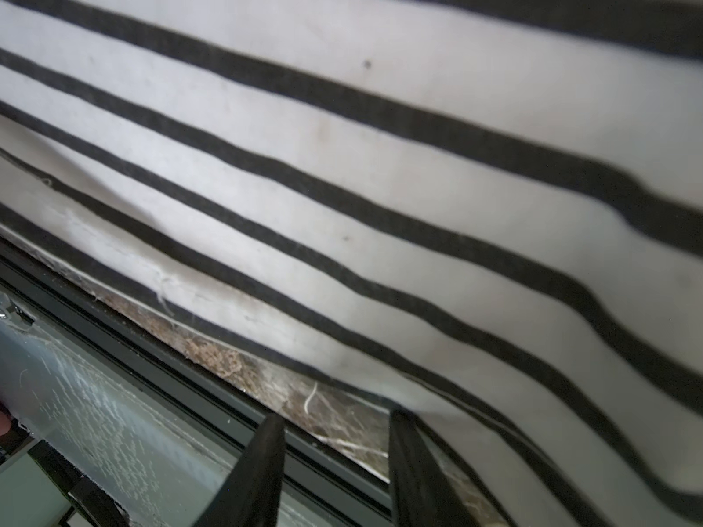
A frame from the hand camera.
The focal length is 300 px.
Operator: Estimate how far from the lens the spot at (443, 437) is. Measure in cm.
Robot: 9.2
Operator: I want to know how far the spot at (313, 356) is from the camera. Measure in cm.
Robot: 9.7
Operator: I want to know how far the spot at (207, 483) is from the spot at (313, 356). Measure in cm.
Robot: 17.9
